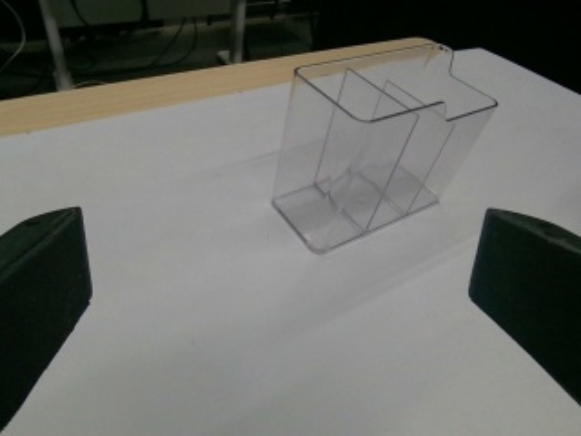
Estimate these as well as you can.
the surface at <516, 28> camera depth - 801 mm
less depth (the surface at <367, 237> vs the surface at <520, 353>) - The surface at <520, 353>
the surface at <551, 411> depth (from camera) - 215 mm
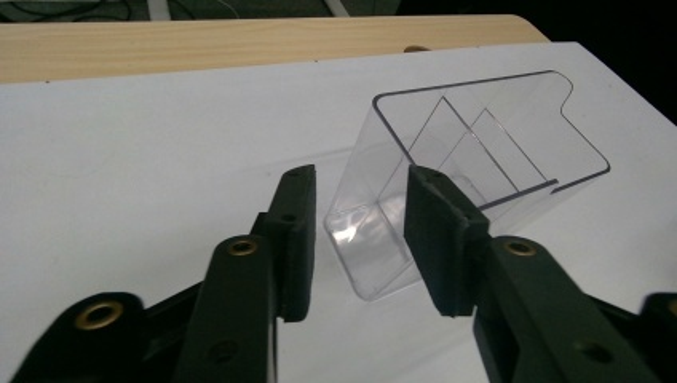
the surface at <107, 236> camera depth - 186 mm
less depth (the surface at <313, 39> vs the surface at <489, 94>) - The surface at <489, 94>
the surface at <382, 144> depth (from camera) - 134 mm
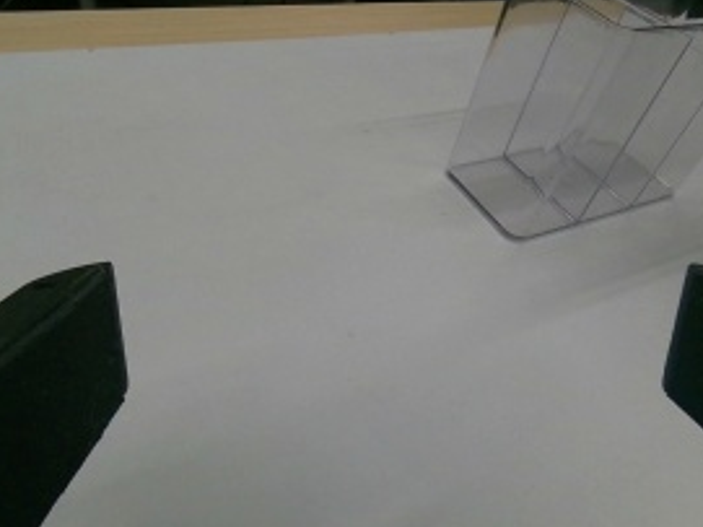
the surface at <156, 110> camera depth - 289 mm
less depth (the surface at <22, 224> vs the surface at <16, 471>) - The surface at <16, 471>
the surface at <214, 81> depth (from camera) - 317 mm
